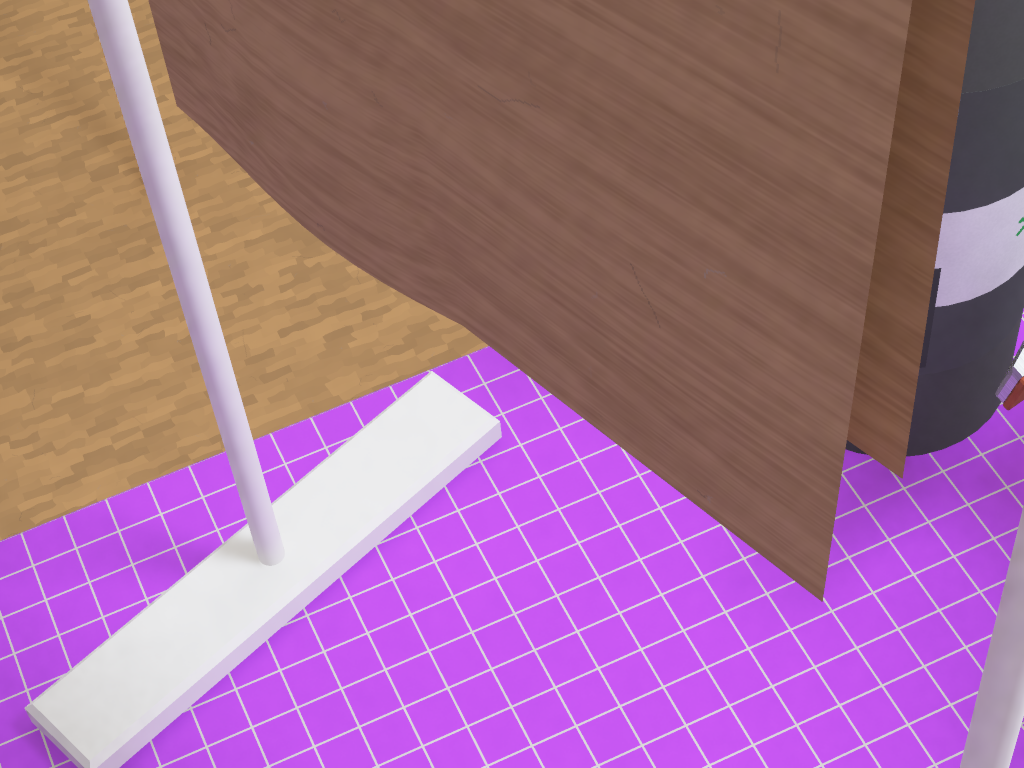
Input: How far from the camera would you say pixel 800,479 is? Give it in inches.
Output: 11.7in.
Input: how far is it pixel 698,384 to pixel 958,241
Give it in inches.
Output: 9.3in.
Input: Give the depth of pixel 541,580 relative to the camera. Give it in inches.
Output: 22.6in.
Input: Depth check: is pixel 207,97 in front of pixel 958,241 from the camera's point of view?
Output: Yes.
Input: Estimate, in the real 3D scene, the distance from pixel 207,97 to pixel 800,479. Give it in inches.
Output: 5.9in.
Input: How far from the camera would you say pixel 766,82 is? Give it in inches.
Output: 9.8in.
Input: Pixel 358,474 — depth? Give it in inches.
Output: 23.1in.
